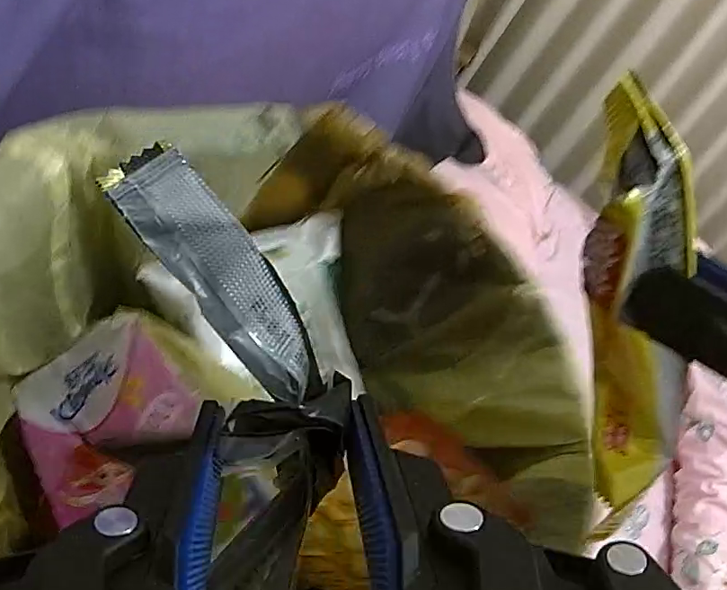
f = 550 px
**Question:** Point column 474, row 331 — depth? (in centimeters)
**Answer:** 20.8 cm

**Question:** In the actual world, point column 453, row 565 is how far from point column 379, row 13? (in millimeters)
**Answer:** 539 mm

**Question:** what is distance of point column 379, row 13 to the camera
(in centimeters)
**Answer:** 50.4 cm

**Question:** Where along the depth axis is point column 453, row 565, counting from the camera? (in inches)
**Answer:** 2.6 in

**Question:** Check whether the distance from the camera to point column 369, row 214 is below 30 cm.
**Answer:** Yep

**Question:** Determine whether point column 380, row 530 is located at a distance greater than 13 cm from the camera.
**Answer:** Nope

